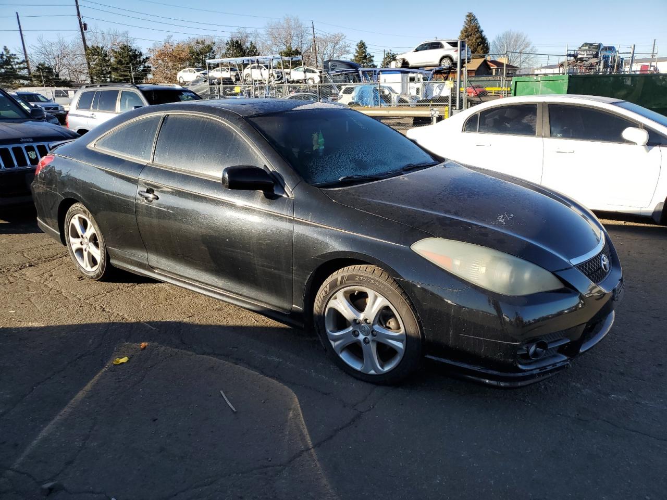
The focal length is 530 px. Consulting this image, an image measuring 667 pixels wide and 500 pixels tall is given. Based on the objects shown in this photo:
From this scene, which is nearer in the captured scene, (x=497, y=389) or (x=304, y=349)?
(x=497, y=389)

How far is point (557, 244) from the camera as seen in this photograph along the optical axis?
118 inches

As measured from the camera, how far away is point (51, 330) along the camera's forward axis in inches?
154

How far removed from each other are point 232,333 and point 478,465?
2.01 m

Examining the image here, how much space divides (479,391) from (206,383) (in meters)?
1.63

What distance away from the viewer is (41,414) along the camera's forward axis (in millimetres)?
2904

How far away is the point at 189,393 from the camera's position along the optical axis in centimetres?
309

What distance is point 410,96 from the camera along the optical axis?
730 inches

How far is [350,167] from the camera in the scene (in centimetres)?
367

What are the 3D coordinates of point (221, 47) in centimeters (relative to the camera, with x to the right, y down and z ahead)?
(-1409, -2546, 6600)

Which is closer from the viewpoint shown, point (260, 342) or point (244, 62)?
point (260, 342)

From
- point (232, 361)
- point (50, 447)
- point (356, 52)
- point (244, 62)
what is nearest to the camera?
point (50, 447)

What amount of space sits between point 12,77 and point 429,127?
5002 centimetres

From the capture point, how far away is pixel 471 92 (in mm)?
21547

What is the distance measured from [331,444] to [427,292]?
0.91 m

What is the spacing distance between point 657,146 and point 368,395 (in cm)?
492

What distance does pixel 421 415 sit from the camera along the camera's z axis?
2840mm

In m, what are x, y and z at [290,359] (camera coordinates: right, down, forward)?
(-0.28, 0.72, 3.45)

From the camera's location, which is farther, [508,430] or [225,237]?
[225,237]

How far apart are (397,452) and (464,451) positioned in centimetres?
32

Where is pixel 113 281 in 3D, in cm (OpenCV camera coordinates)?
(-203, 29, 486)

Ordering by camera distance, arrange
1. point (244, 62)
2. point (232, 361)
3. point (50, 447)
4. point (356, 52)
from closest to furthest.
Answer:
point (50, 447), point (232, 361), point (244, 62), point (356, 52)

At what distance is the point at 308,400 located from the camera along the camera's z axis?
299 cm
